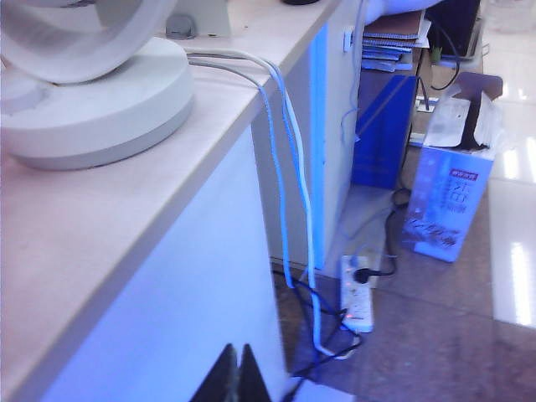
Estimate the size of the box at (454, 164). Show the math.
Physical span ≈ 53.9 cm
Edges: (429, 255), (480, 74)
Apparent span = √((480 - 429)² + (255 - 74)²) = 188 px
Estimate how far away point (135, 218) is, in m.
0.296
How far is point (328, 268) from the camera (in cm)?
119.1
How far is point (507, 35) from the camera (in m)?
2.427
